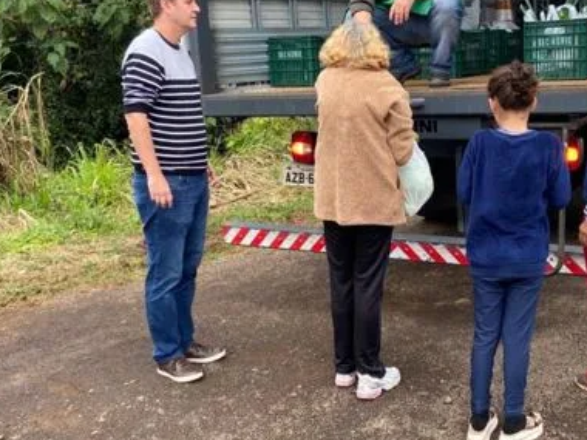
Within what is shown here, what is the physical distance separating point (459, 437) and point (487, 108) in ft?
4.85

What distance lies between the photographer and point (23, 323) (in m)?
4.86

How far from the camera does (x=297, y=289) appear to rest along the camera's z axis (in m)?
5.09

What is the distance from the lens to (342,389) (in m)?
3.58

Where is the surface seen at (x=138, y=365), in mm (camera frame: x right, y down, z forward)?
(-729, 688, 4045)

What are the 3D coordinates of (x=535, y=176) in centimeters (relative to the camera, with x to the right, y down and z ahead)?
(84, -15, 282)

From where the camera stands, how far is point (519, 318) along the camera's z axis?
2.94 meters

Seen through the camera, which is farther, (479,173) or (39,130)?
(39,130)

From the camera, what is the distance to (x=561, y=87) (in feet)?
12.1

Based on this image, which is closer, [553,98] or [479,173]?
[479,173]

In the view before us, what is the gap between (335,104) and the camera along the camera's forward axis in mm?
3239

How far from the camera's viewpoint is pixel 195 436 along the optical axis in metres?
3.28

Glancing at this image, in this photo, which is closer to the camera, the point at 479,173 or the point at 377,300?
the point at 479,173

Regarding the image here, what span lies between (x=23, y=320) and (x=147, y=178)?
182 cm

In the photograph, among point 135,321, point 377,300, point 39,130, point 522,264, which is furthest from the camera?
point 39,130

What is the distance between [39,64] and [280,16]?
14.8 ft

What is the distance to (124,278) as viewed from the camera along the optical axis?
18.4ft

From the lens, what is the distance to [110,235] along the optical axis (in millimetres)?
6627

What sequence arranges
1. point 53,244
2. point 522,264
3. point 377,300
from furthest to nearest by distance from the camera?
1. point 53,244
2. point 377,300
3. point 522,264

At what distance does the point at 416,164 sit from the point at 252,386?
1.23m

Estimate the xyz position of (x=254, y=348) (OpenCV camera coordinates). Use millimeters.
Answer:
(-190, 635, 4160)

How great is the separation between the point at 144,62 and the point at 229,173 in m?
4.85

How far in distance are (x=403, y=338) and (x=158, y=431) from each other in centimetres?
134
